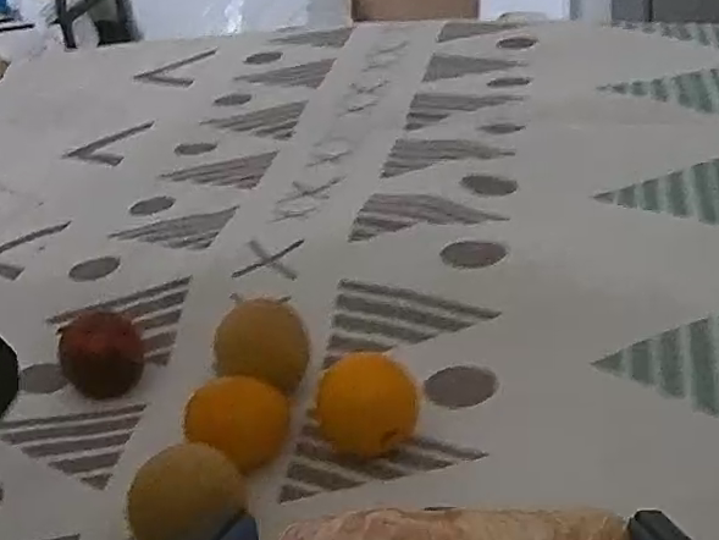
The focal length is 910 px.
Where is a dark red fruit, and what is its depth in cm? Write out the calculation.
Pixel: (101, 352)
Edge pixels: (101, 310), (101, 398)
Span in the image = 398 - 310 = 88 px
True span: about 2.5 cm
Distance from the camera = focal length * true span / span in the image = 910 * 2.5 / 88 = 25.9 cm
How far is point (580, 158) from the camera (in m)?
0.321
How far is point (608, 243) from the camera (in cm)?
27.6
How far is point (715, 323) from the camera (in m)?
0.242
